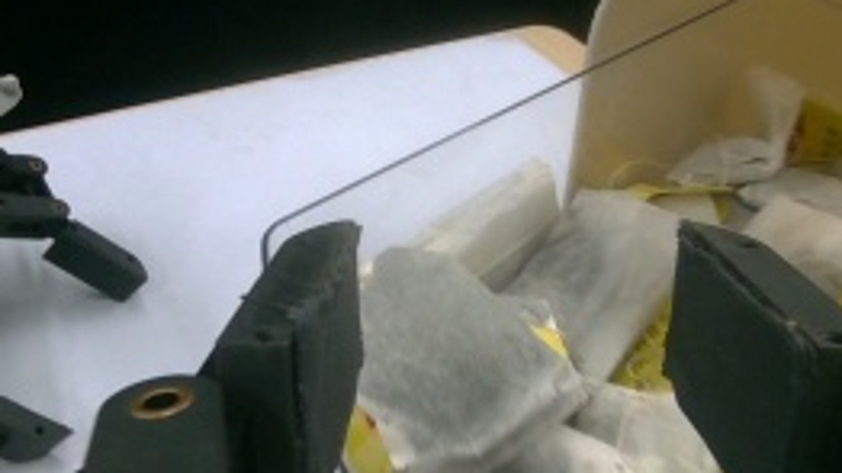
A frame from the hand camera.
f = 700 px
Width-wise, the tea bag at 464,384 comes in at 1.4 inches.
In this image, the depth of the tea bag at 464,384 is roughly 5.2 inches.
